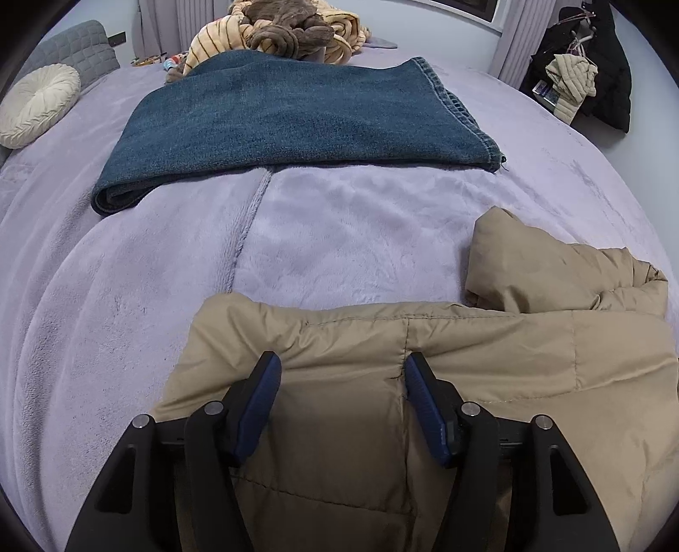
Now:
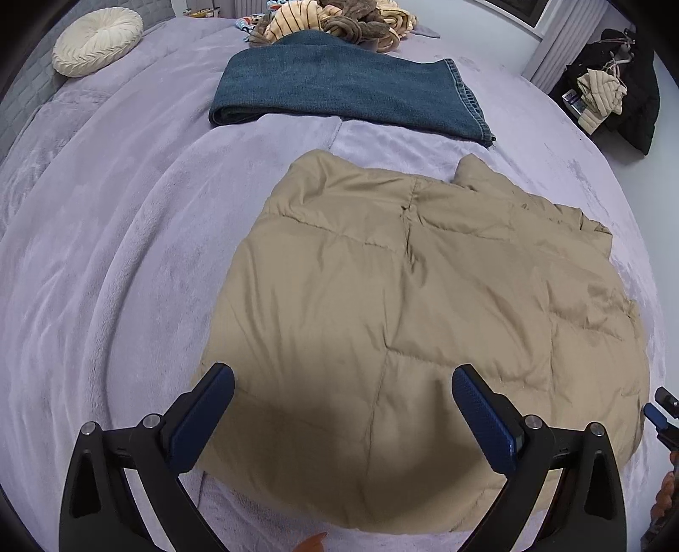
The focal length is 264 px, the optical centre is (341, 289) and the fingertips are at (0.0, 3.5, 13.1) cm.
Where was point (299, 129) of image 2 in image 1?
[197, 208]
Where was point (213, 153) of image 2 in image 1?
[83, 277]
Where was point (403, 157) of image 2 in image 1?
[377, 226]
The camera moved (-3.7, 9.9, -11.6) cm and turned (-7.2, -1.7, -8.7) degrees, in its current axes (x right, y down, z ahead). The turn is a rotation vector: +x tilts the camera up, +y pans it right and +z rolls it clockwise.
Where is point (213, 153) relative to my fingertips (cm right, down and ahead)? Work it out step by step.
Same point in image 1: (83, 277)
Lens distortion: too large to triangulate
Estimated depth ~ 23.3 cm
Right of the camera ~ -14.0 cm
Down from the camera ~ -14.8 cm
Offset = (right, down, depth) - fingertips = (-14.0, -14.8, 23.3) - (0.0, 3.5, 13.1) = (-14.0, -18.3, 10.2) cm
Is that point where the fingertips would close? no
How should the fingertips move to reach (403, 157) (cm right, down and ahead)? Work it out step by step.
Same point in image 1: (377, 226)
Lens distortion: too large to triangulate
Estimated depth ~ 28.0 cm
Right of the camera ~ 7.4 cm
Down from the camera ~ -15.8 cm
Offset = (right, down, depth) - fingertips = (7.4, -15.8, 28.0) - (0.0, 3.5, 13.1) = (7.4, -19.3, 14.9) cm
Is that point where the fingertips would close? no
